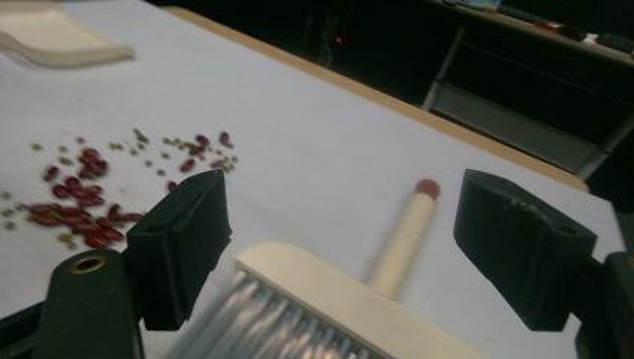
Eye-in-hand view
camera to pixel (494,132) distance pls
[metres] Around 1.590 m
What distance separates pixel (21,71) from pixel (494,132) in metres? Around 1.728 m
How much farther from the camera is pixel (332,44) than pixel (183,21) in metres? Around 1.399 m
Can you measure pixel (183,21) to pixel (332,44) in metres? Around 1.535 m
Who's farther from the camera here, pixel (413,196) or pixel (479,314)? Pixel (413,196)
Which is closer to the camera if you compare pixel (326,45) and pixel (21,71)? Pixel (21,71)
